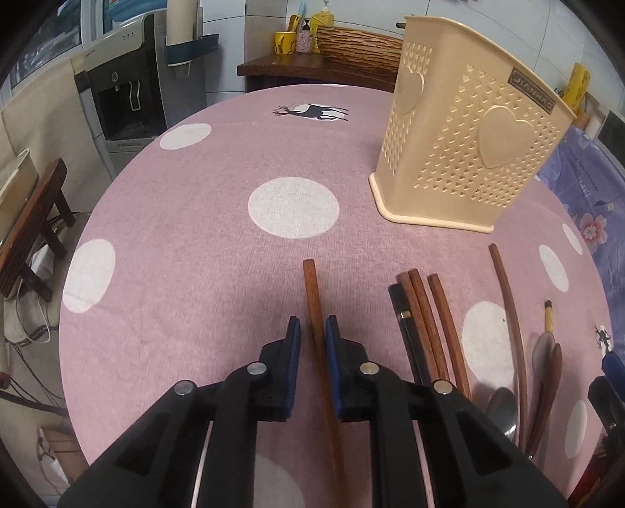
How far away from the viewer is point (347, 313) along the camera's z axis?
0.14 meters

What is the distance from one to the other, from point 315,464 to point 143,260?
6.76 inches

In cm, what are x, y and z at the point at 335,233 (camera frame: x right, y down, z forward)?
(1.6, -2.0, 17.1)

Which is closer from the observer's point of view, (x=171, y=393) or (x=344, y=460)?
(x=171, y=393)

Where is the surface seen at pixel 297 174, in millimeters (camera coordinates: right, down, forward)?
(-14, -79, 206)

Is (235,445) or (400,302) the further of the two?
(400,302)

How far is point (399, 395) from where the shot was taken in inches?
2.49

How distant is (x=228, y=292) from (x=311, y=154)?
0.533ft

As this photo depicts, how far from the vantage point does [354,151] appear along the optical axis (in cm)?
24.0

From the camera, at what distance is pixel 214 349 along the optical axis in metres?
0.12

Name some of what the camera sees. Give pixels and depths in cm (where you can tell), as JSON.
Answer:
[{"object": "water dispenser", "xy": [121, 98]}, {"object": "cream perforated utensil holder", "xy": [468, 149], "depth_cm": 12.1}, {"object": "brown chopstick", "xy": [312, 297], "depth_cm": 14.0}, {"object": "wooden stool", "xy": [31, 235]}, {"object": "pink dotted tablecloth", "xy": [195, 235], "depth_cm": 16.0}, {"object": "woven basket", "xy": [351, 47]}]

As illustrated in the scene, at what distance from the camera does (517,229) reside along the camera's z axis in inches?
8.22

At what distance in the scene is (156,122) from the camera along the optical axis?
515 millimetres

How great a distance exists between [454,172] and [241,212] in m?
0.16

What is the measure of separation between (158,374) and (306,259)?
11.8cm

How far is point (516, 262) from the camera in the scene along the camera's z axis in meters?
0.18

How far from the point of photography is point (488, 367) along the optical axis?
12.2 cm

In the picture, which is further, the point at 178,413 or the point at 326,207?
the point at 326,207
